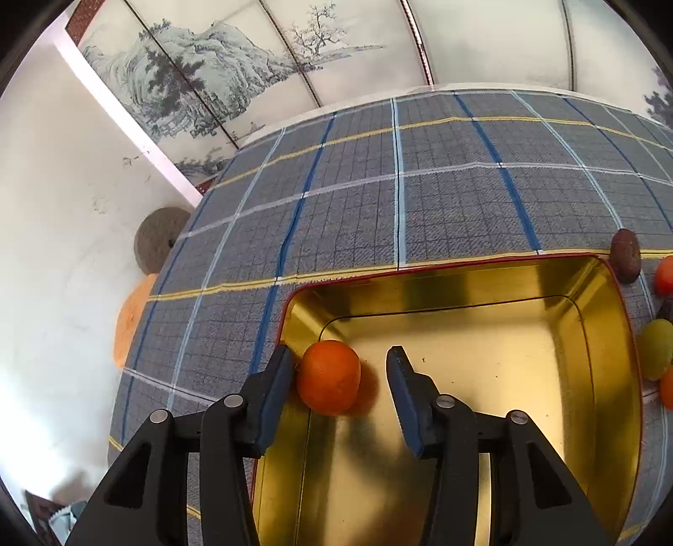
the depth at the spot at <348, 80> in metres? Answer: 0.688 meters or so.
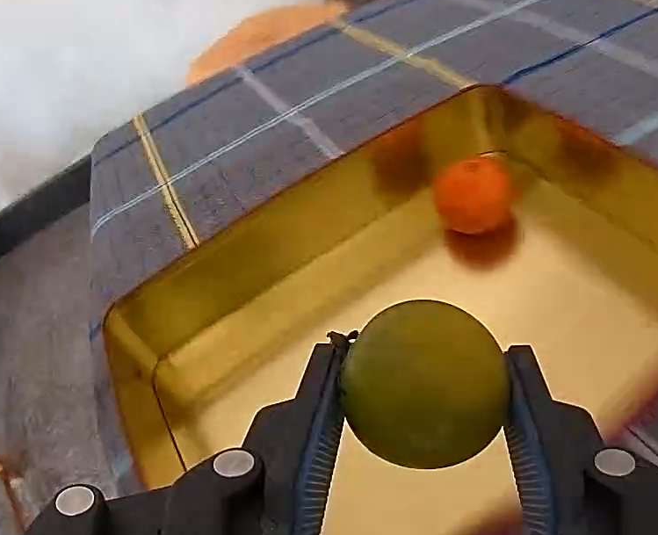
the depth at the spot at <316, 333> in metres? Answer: 0.258 meters or so.
